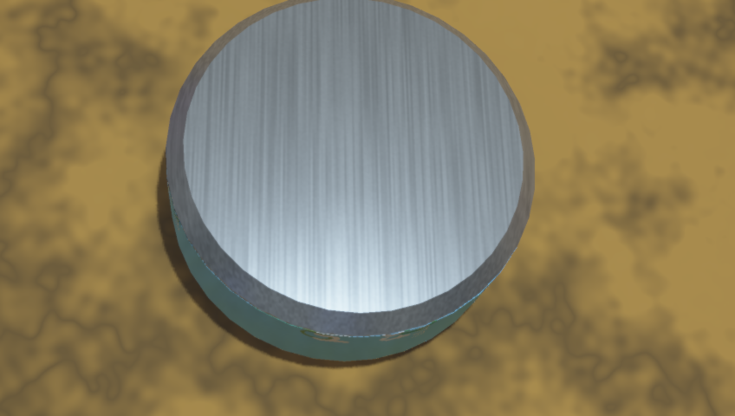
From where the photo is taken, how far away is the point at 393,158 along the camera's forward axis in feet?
0.741

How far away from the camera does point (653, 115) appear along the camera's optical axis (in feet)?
0.917

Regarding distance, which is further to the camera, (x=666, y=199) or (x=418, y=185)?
(x=666, y=199)

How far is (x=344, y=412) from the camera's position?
239mm

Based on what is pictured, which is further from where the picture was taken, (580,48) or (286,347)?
(580,48)

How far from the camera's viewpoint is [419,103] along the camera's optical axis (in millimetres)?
231

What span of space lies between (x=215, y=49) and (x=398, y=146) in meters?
0.048

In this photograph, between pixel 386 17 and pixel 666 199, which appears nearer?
pixel 386 17

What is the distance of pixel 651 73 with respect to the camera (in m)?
0.284

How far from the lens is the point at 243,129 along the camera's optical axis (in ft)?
0.733

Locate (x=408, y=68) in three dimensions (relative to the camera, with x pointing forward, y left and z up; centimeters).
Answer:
(23.4, -1.0, 3.3)

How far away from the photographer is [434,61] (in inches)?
9.29

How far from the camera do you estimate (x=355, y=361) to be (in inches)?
9.61

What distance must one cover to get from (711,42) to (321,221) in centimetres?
14.1

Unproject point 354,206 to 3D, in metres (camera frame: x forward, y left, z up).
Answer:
(0.220, 0.003, 0.000)

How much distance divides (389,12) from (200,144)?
2.21 inches

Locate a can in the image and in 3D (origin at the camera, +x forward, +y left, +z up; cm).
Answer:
(347, 176), at (22.3, 0.5, 0.7)

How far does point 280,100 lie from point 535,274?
8.1 centimetres
